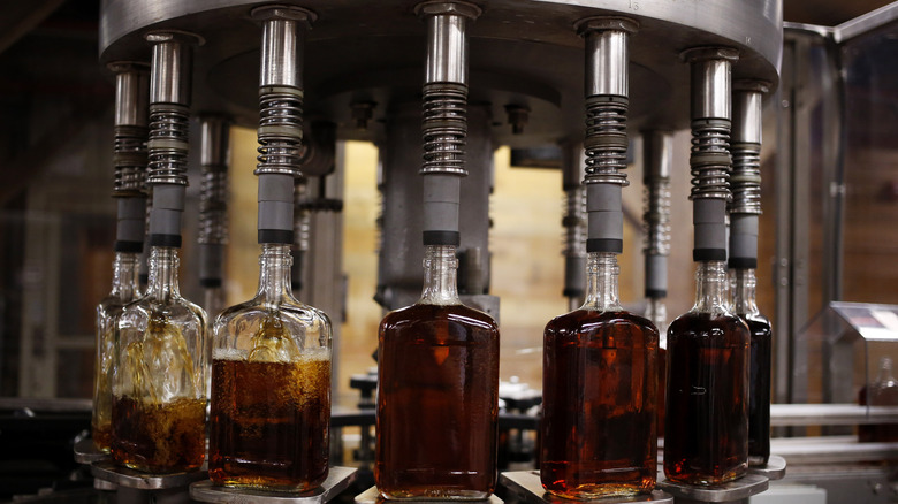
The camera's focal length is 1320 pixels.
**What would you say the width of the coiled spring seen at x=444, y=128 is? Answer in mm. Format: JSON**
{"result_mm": 39}

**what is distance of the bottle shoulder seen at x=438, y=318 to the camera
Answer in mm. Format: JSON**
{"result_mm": 1111}

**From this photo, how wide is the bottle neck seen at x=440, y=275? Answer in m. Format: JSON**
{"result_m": 0.029}

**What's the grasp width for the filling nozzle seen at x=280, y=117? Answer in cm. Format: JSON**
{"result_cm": 3.6}

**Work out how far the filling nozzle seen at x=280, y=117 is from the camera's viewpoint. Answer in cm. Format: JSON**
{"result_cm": 115.3}

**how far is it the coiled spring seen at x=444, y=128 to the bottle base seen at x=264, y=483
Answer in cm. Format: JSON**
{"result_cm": 34.0}

